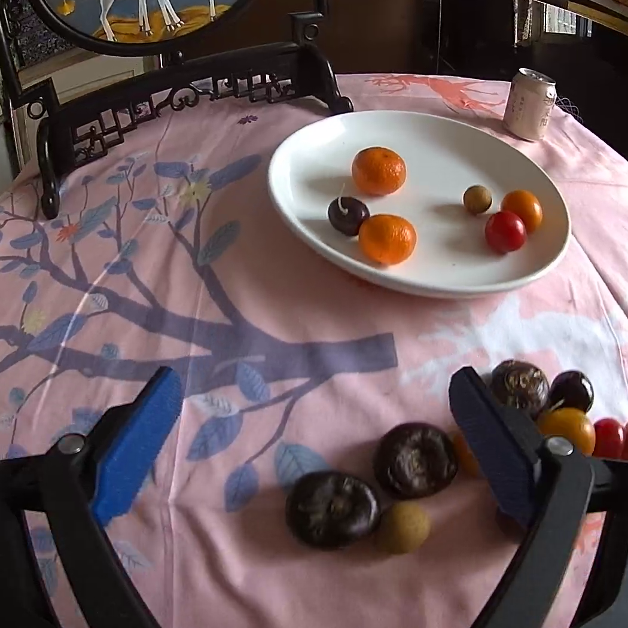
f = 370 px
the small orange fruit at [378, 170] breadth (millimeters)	45
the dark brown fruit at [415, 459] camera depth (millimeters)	151
